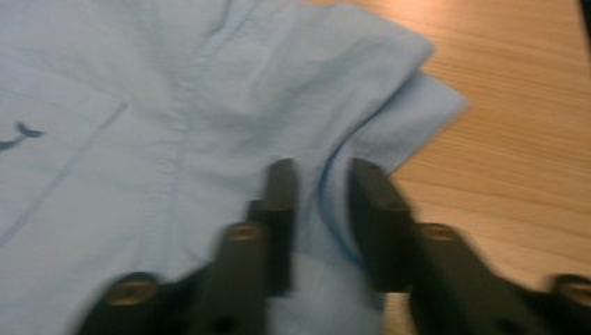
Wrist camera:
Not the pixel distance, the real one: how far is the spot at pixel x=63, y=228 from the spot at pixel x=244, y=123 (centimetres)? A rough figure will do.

7 cm

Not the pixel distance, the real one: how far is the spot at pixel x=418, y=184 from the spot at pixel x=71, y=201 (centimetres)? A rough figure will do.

13 cm

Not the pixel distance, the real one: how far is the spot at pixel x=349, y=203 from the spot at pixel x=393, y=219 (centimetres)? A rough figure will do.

2 cm

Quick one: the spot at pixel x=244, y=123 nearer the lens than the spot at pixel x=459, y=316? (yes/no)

no

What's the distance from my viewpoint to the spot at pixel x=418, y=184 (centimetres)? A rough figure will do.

12 cm

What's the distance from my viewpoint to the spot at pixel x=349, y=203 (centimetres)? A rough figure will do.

9 cm

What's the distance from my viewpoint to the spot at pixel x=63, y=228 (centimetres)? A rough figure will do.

10 cm

